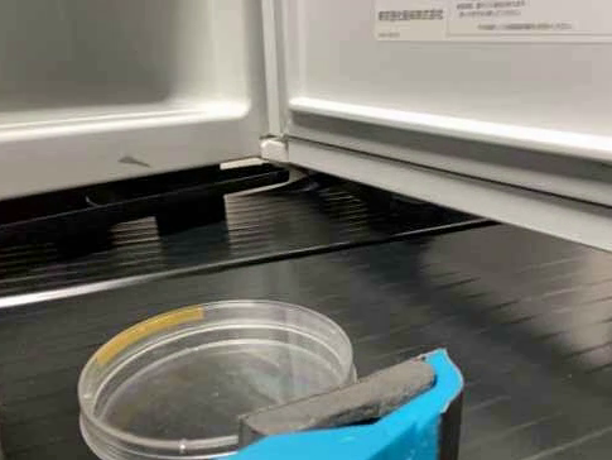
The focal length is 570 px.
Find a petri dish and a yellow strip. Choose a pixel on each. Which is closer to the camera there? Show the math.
Petri dish: at (165, 391), depth ≈ 21.2 cm
Yellow strip: at (188, 315), depth ≈ 23.4 cm
Depths: 21.2 < 23.4
Closer to the camera: petri dish
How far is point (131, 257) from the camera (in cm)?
35.8
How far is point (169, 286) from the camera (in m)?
0.317
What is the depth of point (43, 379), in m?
0.231
